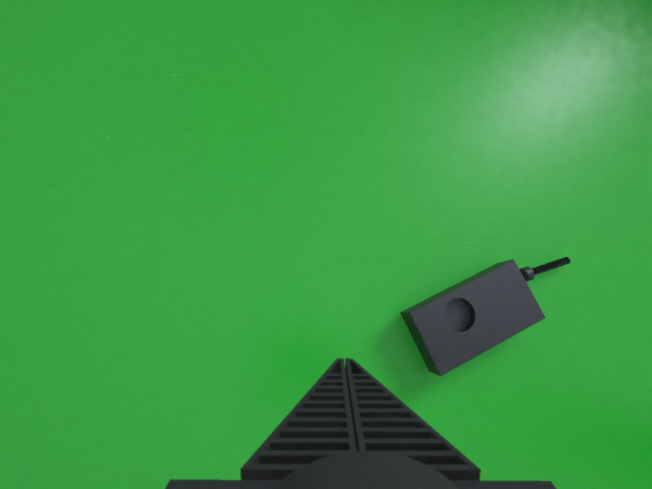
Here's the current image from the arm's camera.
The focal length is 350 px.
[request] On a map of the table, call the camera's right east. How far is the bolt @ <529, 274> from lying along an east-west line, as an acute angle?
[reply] 18 deg
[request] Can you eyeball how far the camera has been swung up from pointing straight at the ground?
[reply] 13 deg
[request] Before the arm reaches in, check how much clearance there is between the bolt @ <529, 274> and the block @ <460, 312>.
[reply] 10 mm
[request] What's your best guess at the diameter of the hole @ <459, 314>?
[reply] 24 mm
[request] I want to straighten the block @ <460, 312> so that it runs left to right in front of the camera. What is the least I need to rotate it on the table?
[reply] 25 deg
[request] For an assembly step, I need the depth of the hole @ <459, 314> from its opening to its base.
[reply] 7 mm
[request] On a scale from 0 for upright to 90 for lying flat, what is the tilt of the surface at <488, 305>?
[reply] 90 deg
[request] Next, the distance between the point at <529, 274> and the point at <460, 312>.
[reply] 66 mm
